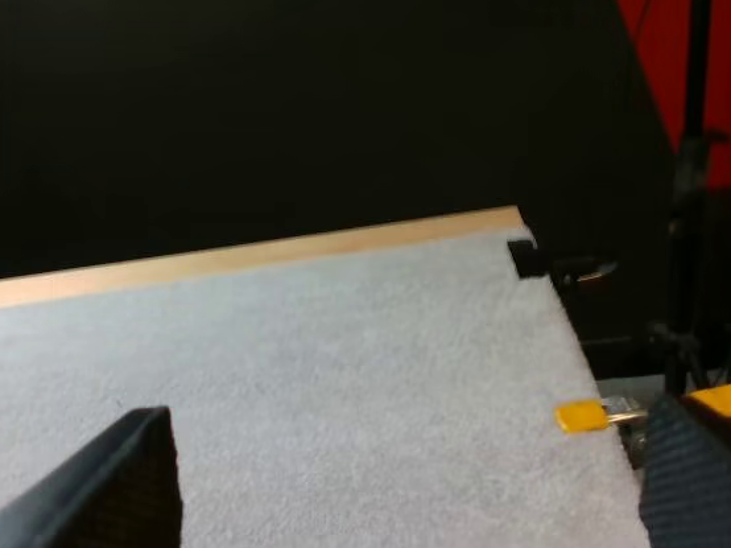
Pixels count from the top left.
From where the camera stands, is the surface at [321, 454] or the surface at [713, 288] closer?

surface at [321, 454]

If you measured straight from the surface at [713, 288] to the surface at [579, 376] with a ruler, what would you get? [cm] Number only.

73.1

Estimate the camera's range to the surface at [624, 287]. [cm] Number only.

131.4

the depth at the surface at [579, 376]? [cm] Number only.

61.4

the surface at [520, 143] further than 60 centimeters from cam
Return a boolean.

True

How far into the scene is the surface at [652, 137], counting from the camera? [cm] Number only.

118.6

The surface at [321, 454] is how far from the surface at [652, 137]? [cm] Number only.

82.8

